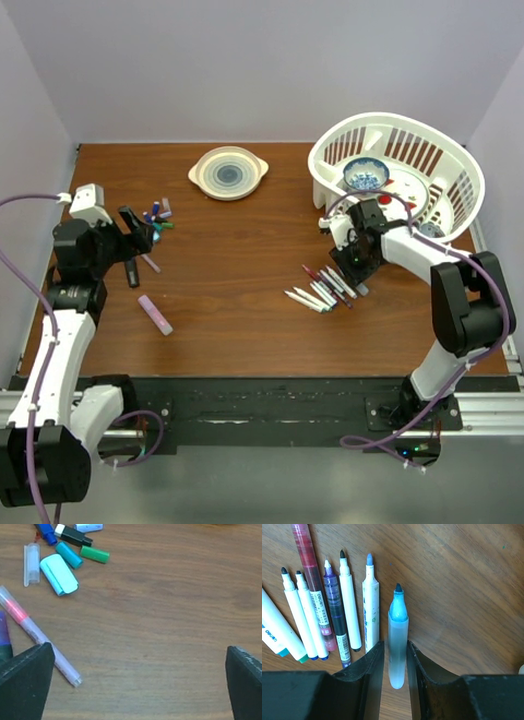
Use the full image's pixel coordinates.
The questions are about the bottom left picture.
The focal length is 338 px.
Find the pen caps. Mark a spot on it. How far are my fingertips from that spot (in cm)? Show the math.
Where the fingertips would meet: pixel (138, 652), depth ≈ 14.8 cm
Pen caps: pixel (74, 537), depth ≈ 35.9 cm
Forward = object depth − fingertip depth = 35.9 − 14.8 = 21.1 cm
Right of the fingertips ≈ -8.0 cm
Down from the fingertips ≈ -8.8 cm
Distance = √(forward² + right² + down²) = √(21.1² + (-8.0)² + (-8.8)²) = 24.2 cm
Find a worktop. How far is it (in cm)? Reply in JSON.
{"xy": [159, 603], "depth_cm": 38.3}
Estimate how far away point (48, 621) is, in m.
0.33
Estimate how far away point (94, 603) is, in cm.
35.5
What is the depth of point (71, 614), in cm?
34.2
